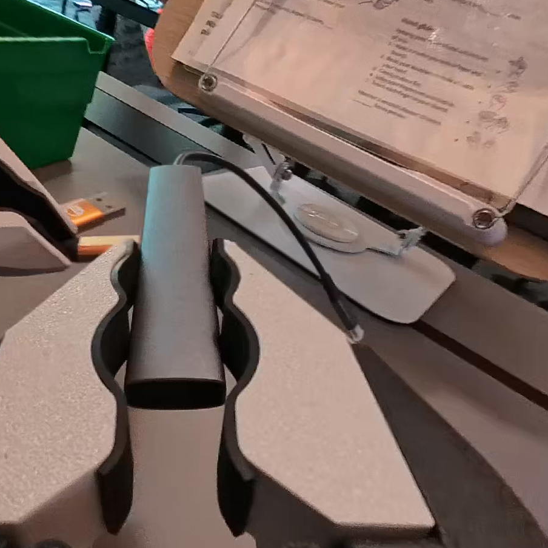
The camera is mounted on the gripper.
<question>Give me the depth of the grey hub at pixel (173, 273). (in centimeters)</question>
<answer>Estimated at 12.7 cm.</answer>
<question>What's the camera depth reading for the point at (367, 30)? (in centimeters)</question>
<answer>33.4 cm from the camera.</answer>
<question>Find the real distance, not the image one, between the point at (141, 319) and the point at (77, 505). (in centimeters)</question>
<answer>Close to 5.3 cm.</answer>
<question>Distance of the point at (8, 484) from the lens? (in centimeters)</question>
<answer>Maybe 6.0 cm.</answer>
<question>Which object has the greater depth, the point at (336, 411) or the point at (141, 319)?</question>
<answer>The point at (141, 319) is more distant.</answer>
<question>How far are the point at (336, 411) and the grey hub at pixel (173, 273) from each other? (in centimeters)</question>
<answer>Just about 6.2 cm.</answer>
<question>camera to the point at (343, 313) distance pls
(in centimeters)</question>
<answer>Roughly 35.4 cm.</answer>
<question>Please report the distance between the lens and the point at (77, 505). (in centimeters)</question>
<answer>Its depth is about 6.3 cm.</answer>
